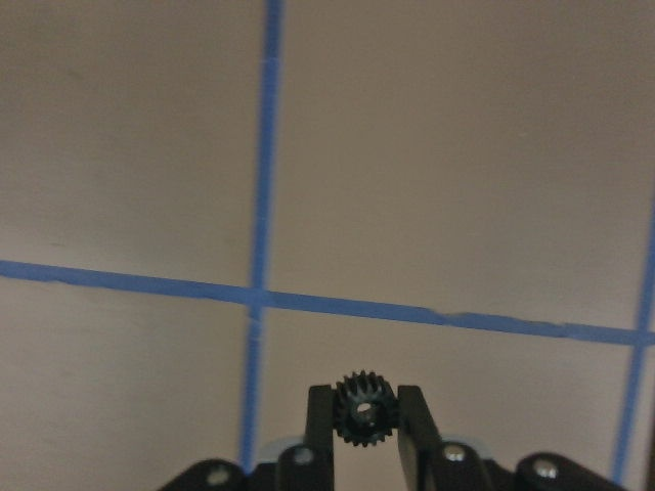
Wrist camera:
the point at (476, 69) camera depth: 28.1 cm
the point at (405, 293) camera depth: 29.8 cm
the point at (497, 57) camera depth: 28.0 cm
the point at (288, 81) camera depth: 28.0 cm
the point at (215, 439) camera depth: 30.8 cm
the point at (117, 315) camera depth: 29.7 cm
